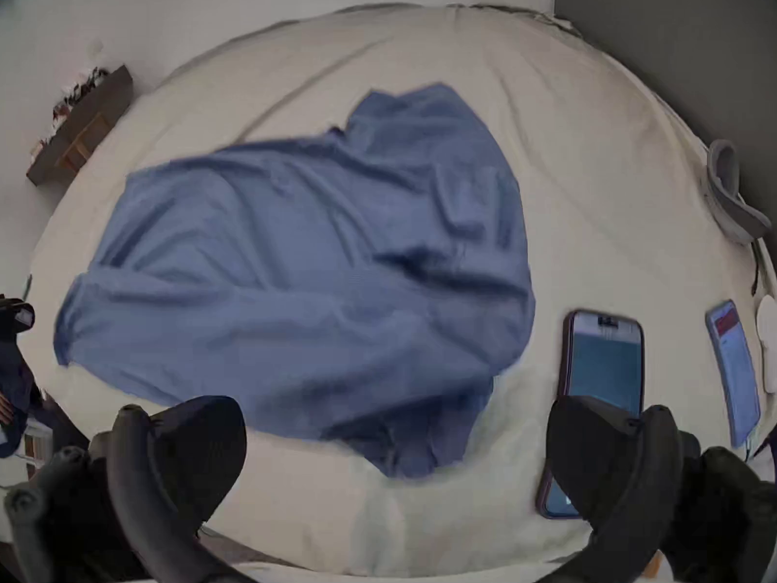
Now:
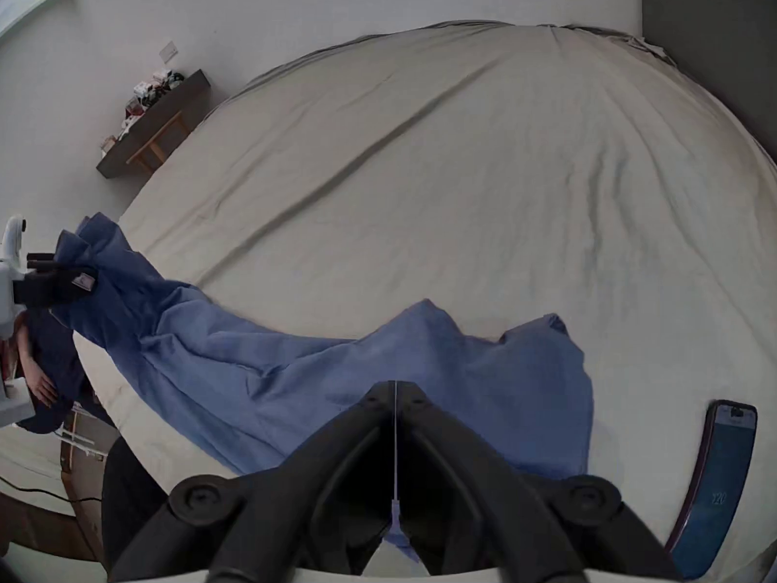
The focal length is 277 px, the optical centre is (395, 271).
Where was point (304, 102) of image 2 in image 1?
[210, 89]
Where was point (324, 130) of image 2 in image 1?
[221, 112]
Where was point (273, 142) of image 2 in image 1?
[179, 128]
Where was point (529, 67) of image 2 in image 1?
[414, 41]
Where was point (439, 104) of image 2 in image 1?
[319, 79]
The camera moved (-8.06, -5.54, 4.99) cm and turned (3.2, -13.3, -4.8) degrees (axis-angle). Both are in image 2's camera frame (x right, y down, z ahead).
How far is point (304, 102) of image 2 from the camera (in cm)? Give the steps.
In image 1: (210, 89)
Lens distortion: too large to triangulate
Depth by eye ≈ 57.4 cm
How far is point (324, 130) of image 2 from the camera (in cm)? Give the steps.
In image 1: (221, 112)
Lens distortion: too large to triangulate
Depth by eye ≈ 44.1 cm
